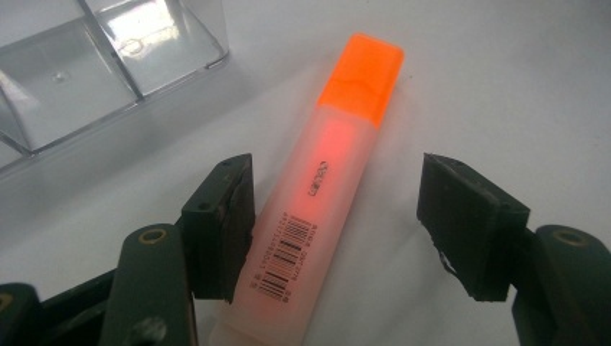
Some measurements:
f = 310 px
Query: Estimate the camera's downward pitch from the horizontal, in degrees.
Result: 64 degrees
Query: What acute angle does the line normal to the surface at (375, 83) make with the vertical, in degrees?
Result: 6 degrees
